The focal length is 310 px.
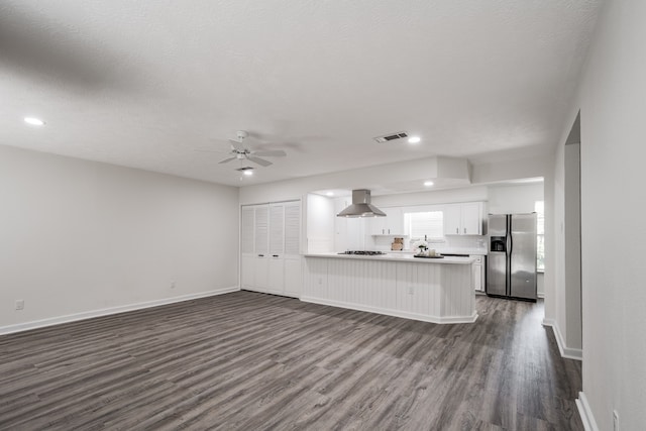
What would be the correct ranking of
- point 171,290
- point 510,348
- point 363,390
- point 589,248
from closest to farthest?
point 589,248 → point 363,390 → point 510,348 → point 171,290

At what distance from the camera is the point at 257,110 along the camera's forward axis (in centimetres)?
305

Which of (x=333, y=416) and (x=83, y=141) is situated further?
(x=83, y=141)

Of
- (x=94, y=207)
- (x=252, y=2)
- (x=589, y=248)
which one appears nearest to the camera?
(x=252, y=2)

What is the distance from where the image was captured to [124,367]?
10.2 ft

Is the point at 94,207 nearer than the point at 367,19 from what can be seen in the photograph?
No

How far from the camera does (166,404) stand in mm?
2443

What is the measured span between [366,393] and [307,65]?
268 centimetres

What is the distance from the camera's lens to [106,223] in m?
5.29

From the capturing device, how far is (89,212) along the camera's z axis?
5.08m

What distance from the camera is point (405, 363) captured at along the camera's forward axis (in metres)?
3.20

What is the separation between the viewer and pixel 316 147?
170 inches

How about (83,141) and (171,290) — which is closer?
(83,141)

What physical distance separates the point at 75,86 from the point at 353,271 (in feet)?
15.1

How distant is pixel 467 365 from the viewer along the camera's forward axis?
124 inches

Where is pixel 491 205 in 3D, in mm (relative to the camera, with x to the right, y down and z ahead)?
(3900, -234, 7141)

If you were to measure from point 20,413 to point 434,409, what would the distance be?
3167 mm

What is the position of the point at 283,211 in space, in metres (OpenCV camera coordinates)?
(-0.90, -0.09, 6.98)

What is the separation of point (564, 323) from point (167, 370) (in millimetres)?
4287

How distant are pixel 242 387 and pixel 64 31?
2.91 m

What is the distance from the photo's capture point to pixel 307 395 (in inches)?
102

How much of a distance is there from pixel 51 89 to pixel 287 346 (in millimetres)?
3426

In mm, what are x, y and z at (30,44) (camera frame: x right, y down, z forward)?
(-1924, -1123, 2025)
